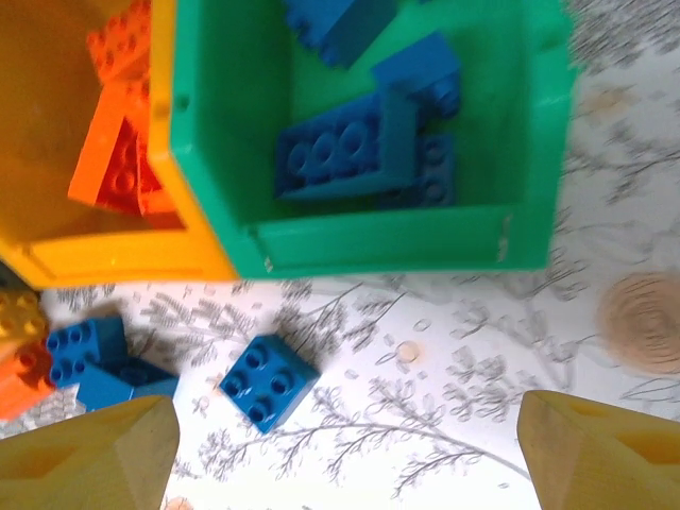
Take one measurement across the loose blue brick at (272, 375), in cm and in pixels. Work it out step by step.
Physical size ≈ 3.5 cm
Endpoints: (241, 411), (294, 351)
Size in pixels = √((294 − 241)² + (411 − 351)²) = 80 px
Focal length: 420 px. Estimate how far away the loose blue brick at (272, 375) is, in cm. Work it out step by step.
Depth = focal length × physical size ÷ size in pixels = 420 × 3.5 ÷ 80 = 18.4 cm
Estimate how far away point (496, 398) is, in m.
0.171
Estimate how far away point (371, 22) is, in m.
0.193
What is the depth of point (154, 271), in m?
0.189
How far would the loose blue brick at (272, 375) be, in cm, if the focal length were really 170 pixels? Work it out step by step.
Depth = focal length × physical size ÷ size in pixels = 170 × 3.5 ÷ 80 = 7.4 cm
